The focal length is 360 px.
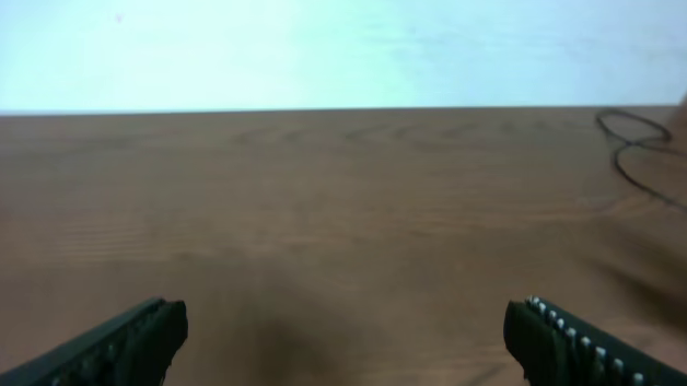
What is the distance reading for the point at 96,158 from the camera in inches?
22.06

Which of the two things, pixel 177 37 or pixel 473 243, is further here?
pixel 177 37

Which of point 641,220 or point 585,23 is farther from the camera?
point 585,23

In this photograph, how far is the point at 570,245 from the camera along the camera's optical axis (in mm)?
502

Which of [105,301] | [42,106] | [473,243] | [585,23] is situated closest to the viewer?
[105,301]

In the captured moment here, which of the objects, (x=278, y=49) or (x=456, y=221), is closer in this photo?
(x=456, y=221)

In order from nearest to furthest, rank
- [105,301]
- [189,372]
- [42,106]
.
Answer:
[189,372] → [105,301] → [42,106]

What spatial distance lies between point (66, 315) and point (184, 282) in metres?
0.115

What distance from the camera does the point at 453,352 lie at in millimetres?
374

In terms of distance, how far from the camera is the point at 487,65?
0.720m

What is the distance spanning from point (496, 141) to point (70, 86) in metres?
0.780

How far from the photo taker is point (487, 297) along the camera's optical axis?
0.426 meters

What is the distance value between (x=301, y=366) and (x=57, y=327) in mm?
250

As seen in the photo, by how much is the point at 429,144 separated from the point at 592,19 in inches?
16.64

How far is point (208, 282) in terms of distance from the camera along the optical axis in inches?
16.19

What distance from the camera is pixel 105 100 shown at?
0.641 metres

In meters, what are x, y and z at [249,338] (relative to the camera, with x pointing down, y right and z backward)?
(0.150, -0.097, -0.367)

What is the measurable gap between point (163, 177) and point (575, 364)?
57.0 centimetres

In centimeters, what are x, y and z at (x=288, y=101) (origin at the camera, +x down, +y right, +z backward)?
(-18.1, -10.9, -70.1)

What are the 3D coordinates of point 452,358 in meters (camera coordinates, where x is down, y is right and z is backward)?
(0.173, 0.114, -0.369)

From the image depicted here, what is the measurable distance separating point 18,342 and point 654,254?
2.559 feet

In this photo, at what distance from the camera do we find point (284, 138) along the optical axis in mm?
640

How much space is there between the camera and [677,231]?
0.540m
